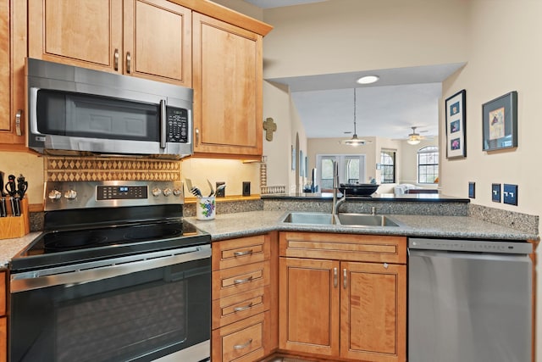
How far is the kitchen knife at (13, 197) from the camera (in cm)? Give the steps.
Opposite edges: (9, 175), (16, 216)
Physical span across the line of sight: about 20.3 cm
Apparent span = sqrt((16 - 9)^2 + (216 - 175)^2) = 42 px
Focal length: about 290 px
Depth = focal length * physical span / apparent span = 290 * 20.3 / 42 = 140.2 cm
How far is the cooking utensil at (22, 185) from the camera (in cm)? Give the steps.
Opposite edges: (21, 174), (22, 198)
Physical span across the line of sight: about 12.3 cm
Apparent span = sqrt((22 - 21)^2 + (198 - 174)^2) = 24 px
Depth = focal length * physical span / apparent span = 290 * 12.3 / 24 = 148.6 cm
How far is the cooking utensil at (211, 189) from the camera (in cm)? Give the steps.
Opposite edges: (208, 179), (210, 197)
Physical span across the line of sight: about 12.4 cm
Apparent span = sqrt((210 - 208)^2 + (197 - 179)^2) = 18 px
Depth = focal length * physical span / apparent span = 290 * 12.4 / 18 = 199.8 cm
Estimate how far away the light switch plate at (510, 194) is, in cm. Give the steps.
Opposite edges: (510, 184), (510, 205)
Physical span across the line of sight: about 11.9 cm
Apparent span = 205 - 184 = 21 px
Depth = focal length * physical span / apparent span = 290 * 11.9 / 21 = 164.3 cm
